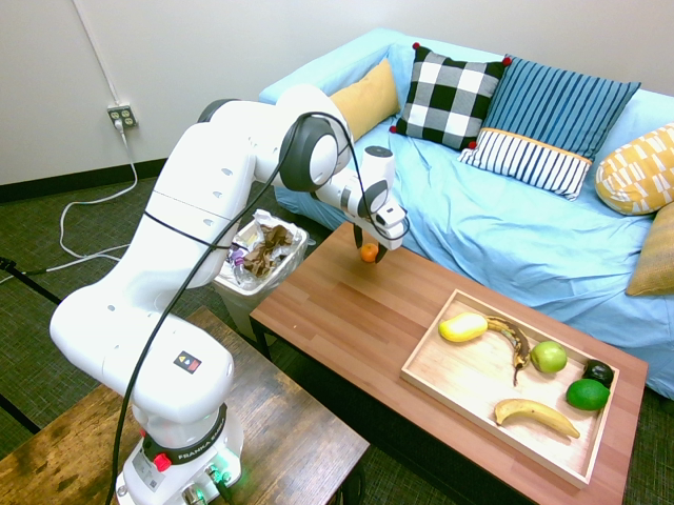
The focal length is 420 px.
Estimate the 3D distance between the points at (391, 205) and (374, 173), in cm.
14.0
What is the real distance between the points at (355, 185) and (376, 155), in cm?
9.0
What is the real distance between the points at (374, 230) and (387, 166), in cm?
21.3
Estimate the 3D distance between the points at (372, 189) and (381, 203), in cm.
5.2
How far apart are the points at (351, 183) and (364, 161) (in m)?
0.068
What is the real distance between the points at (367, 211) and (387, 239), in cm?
17.4
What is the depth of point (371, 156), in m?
0.979
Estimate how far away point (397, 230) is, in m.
1.086
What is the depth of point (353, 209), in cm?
97.3
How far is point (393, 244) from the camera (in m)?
1.103
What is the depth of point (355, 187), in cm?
95.8
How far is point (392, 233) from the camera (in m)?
1.078
